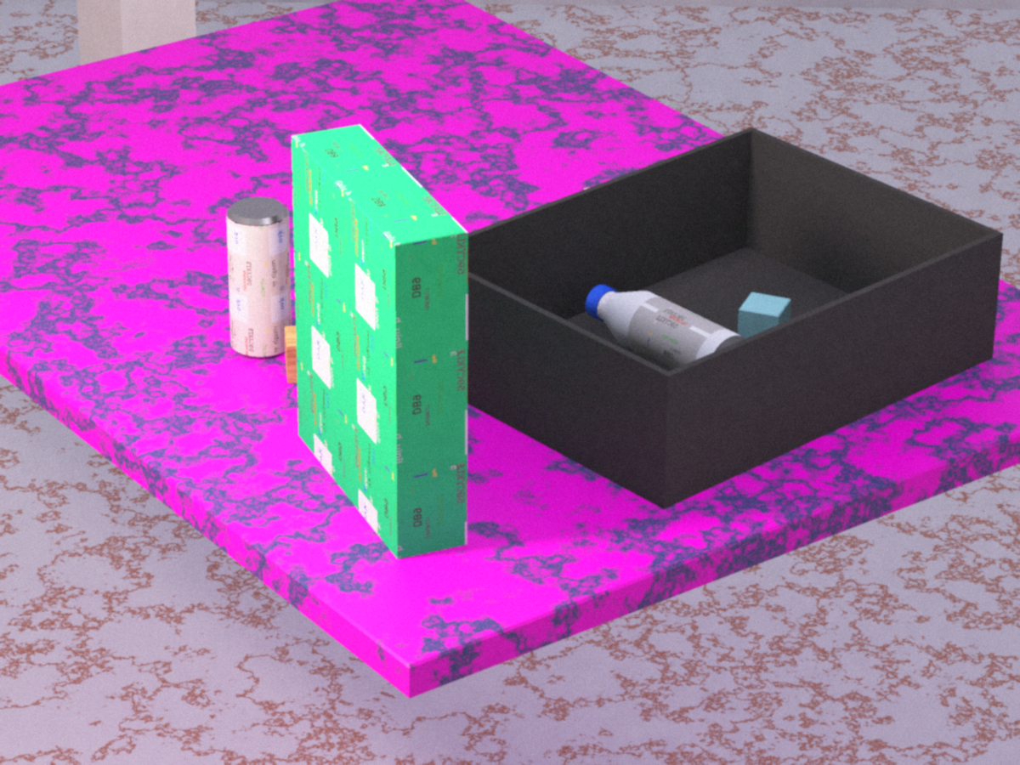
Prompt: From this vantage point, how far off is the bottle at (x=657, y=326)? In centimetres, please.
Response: Looks like 287cm.

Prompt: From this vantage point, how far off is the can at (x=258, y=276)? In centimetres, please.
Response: Looks like 287cm.

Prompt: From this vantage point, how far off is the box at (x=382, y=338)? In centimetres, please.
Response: Looks like 255cm.

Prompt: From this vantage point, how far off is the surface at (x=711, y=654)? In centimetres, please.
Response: Looks like 385cm.

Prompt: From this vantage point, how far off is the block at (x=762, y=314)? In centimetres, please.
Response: Looks like 291cm.

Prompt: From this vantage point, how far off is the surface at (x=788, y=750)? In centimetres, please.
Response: Looks like 368cm.

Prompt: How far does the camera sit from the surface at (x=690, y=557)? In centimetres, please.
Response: Somewhere near 262cm.

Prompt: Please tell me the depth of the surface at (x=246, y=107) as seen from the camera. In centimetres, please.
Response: Approximately 340cm.

